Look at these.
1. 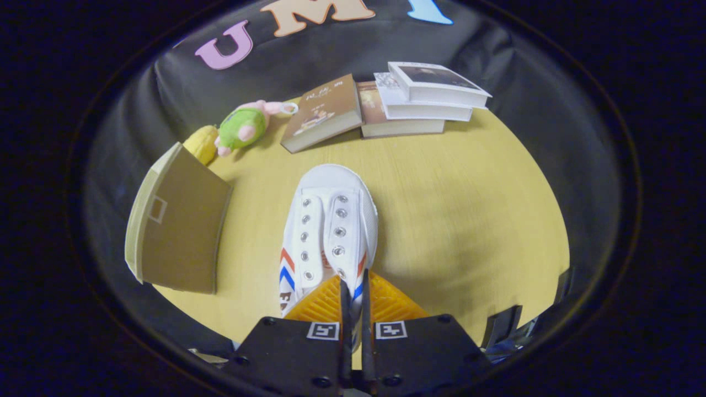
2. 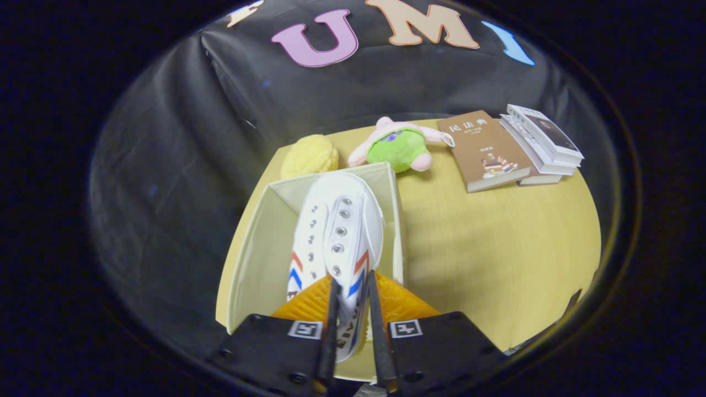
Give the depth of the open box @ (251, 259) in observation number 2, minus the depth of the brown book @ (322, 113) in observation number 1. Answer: -8.2 cm
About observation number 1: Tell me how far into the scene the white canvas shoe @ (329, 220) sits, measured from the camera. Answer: 15.5 cm
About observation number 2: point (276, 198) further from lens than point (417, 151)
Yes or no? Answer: No
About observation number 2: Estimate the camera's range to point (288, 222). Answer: 30.1 cm
